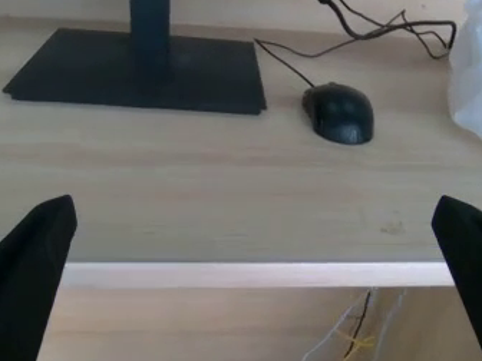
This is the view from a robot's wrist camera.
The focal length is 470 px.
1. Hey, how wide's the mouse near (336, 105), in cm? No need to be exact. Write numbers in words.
Five centimetres
